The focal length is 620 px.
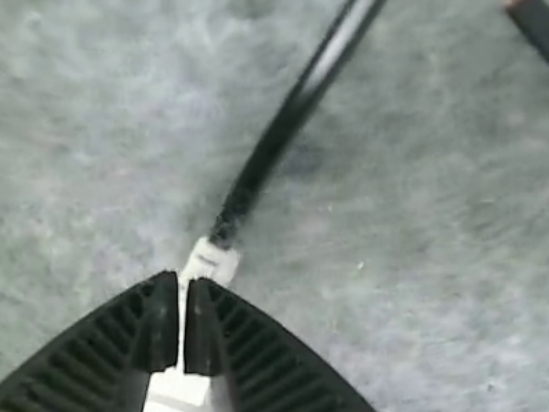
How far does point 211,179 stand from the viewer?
0.140 meters

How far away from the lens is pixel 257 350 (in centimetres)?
11.0

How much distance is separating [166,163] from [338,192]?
0.039 metres

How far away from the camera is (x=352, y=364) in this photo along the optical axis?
155 millimetres

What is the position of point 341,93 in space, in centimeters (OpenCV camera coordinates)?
(1.4, -2.4, 13.6)

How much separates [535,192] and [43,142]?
0.109 metres

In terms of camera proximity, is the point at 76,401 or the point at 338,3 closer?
the point at 76,401

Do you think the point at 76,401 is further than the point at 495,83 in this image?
No

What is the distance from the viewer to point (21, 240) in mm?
141

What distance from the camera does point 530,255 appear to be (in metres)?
0.147

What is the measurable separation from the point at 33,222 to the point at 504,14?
11.1 cm

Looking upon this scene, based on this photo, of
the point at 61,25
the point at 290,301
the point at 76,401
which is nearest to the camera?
the point at 76,401

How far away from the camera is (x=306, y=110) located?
0.134 metres

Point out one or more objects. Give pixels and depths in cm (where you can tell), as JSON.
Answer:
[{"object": "grey mat", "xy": [53, 168], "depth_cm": 13.7}, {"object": "plug", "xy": [178, 393]}]

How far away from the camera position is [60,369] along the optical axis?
97 mm

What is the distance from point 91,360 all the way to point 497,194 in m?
0.093

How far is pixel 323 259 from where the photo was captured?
147 mm

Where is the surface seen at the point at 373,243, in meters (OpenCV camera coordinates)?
(0.022, 0.008, 0.146)
